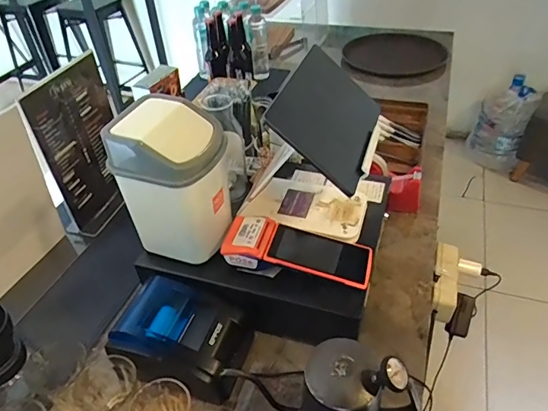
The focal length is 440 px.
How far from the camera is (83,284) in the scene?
78.1 centimetres

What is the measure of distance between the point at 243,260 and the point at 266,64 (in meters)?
0.85

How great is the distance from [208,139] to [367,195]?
0.32 m

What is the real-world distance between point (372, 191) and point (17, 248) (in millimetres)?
633

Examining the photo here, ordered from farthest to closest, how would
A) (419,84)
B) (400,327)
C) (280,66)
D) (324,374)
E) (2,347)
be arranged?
(280,66) > (419,84) > (400,327) > (2,347) > (324,374)

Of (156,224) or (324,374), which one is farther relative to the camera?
(156,224)

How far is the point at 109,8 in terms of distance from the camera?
2589 mm

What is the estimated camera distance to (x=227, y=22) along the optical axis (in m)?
1.19

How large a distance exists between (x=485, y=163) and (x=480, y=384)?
4.339 ft

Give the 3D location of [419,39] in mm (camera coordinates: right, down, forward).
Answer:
(433, -491, 1312)

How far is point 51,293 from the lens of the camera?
768 mm

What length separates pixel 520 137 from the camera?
220.0 cm

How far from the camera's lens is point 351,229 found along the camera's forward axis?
0.70 meters

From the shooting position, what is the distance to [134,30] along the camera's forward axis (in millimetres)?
2654

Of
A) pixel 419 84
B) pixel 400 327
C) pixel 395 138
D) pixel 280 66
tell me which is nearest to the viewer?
pixel 400 327

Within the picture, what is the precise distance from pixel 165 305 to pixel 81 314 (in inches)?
7.89

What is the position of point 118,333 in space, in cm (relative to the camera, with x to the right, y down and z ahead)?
(-21.3, 17.5, 60.4)

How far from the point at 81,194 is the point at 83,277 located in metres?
0.18

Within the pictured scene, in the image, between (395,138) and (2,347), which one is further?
(395,138)

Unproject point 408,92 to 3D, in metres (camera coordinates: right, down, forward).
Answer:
(0.383, -0.323, 1.260)

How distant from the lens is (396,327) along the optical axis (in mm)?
714

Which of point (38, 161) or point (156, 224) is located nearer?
point (156, 224)

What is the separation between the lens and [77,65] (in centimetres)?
81.6
